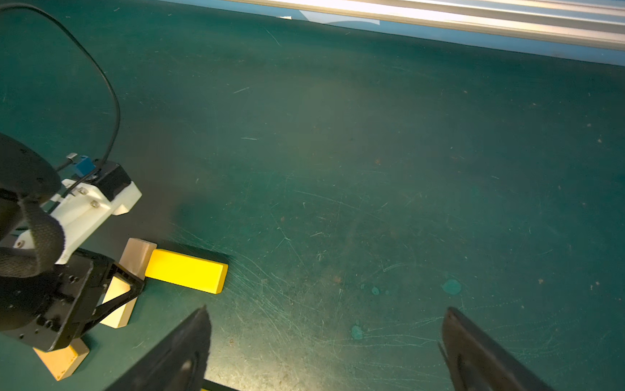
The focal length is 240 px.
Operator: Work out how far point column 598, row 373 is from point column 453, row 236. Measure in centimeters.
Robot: 18.3 cm
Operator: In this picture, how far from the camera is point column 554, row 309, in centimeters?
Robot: 25.9 cm
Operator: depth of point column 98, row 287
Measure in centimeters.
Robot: 22.5 cm
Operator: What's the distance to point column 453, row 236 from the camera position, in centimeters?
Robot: 28.8 cm
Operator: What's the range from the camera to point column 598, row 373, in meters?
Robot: 0.241 m
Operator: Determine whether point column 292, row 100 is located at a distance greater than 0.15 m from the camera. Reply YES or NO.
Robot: YES
